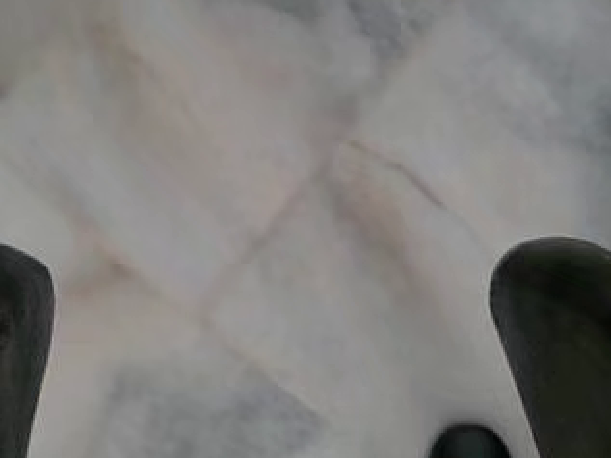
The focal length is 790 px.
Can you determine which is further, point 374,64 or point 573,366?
point 374,64

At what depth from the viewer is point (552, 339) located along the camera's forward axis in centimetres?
9.0

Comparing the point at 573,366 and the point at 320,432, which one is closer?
the point at 573,366

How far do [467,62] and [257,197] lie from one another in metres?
0.21

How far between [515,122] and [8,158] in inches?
17.46

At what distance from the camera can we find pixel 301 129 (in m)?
0.67

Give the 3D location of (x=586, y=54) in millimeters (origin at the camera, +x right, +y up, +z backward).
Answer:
(230, 143, -666)

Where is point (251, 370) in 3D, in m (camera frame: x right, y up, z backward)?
(-0.046, -0.118, -0.650)

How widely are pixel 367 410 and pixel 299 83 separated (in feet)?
0.92

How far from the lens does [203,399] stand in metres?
0.65

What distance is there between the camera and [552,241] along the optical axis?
10.0 centimetres

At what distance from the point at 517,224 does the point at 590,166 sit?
0.245ft

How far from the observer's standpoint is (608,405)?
0.257ft

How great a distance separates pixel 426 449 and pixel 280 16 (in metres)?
0.39

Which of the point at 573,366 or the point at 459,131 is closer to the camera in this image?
the point at 573,366

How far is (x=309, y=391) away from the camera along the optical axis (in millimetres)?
645

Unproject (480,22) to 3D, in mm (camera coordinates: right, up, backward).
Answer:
(146, 174, -674)

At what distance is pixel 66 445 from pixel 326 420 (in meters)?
0.22

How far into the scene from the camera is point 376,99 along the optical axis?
671 millimetres

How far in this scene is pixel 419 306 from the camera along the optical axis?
0.65 meters

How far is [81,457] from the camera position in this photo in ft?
2.13
